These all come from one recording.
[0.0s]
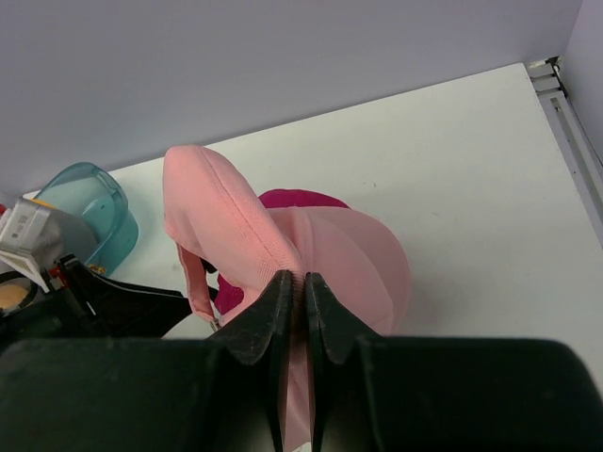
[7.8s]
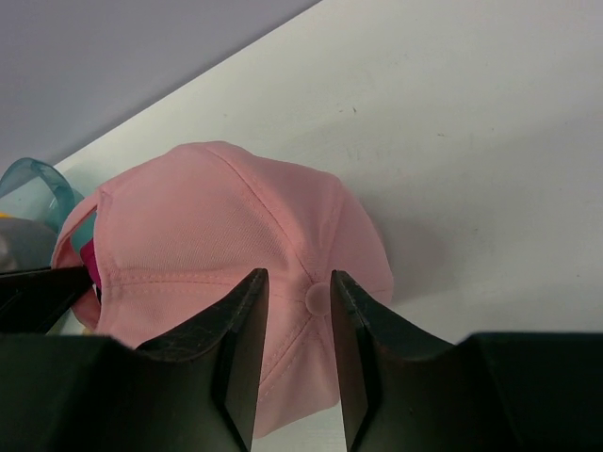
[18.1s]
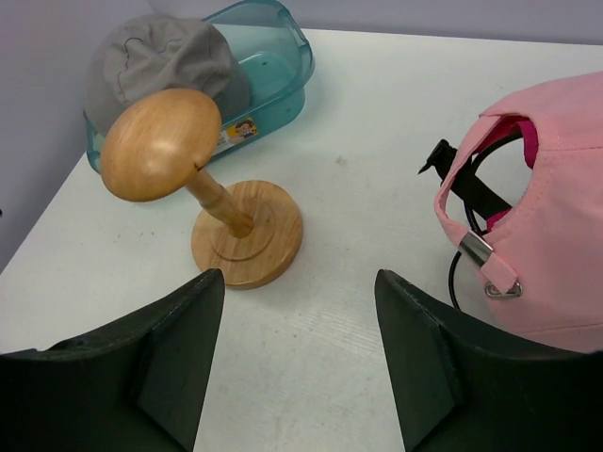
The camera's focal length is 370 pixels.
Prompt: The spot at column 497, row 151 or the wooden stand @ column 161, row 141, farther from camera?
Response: The spot at column 497, row 151

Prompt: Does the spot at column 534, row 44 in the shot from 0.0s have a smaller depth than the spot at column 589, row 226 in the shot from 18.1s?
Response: No

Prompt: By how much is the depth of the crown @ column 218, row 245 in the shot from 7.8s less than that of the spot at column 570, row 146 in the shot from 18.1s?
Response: 3.6 centimetres

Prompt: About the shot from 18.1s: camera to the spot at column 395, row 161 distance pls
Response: 50.2 centimetres

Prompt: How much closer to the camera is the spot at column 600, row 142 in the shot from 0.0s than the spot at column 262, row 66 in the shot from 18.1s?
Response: 14.9 centimetres

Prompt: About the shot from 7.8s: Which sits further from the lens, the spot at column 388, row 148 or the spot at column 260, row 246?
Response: The spot at column 388, row 148

